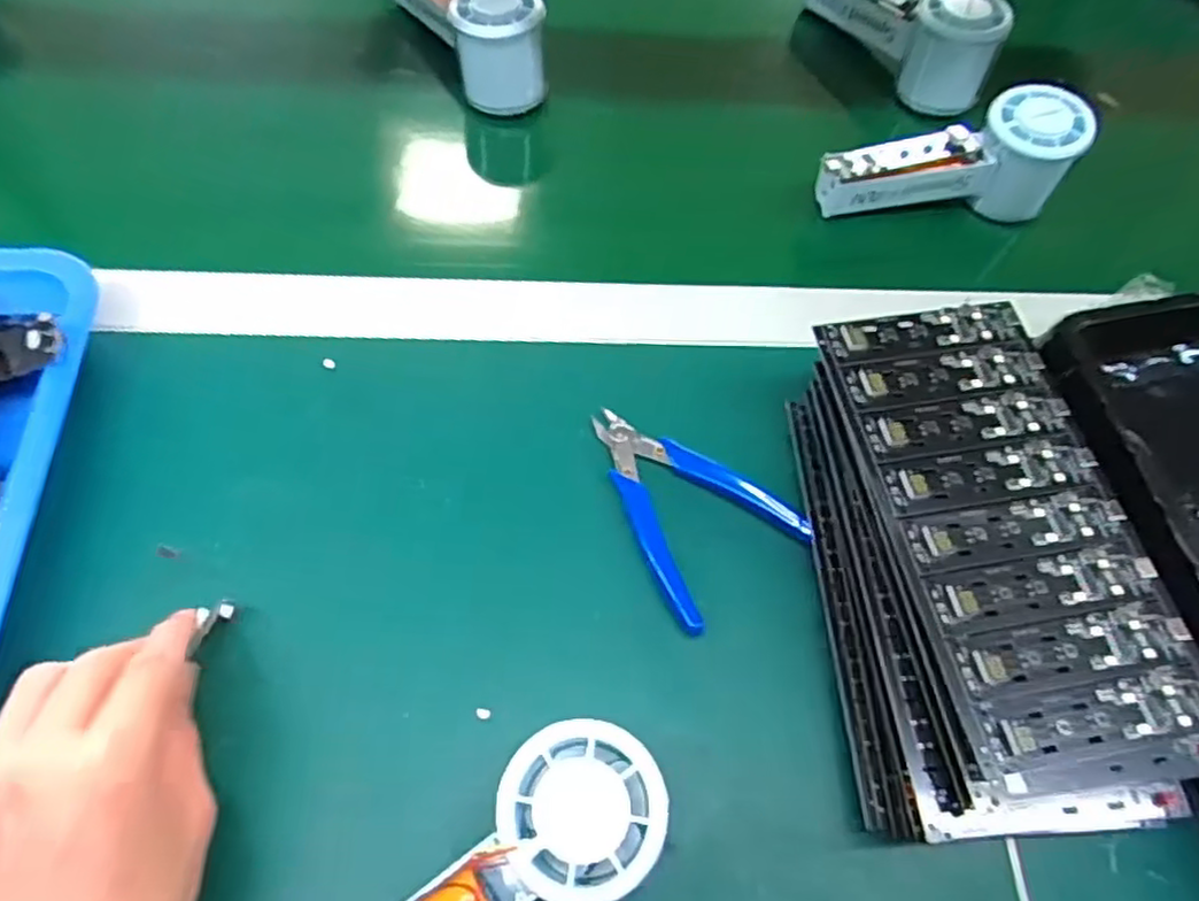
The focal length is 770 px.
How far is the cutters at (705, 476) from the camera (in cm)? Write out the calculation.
Edges: (592, 417), (810, 543)
Actual size ≈ 12.2 cm
Size in the image = √((810 − 592)² + (543 − 417)²) = 252 px
Distance from the camera = focal length × actual size / size in the image = 770 × 12.2 / 252 = 37.3 cm
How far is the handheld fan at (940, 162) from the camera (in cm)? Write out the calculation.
Edges: (820, 215), (1097, 117)
Actual size ≈ 18.2 cm
Size in the image = √((1097 − 820)² + (215 − 117)²) = 294 px
Distance from the camera = focal length × actual size / size in the image = 770 × 18.2 / 294 = 47.7 cm
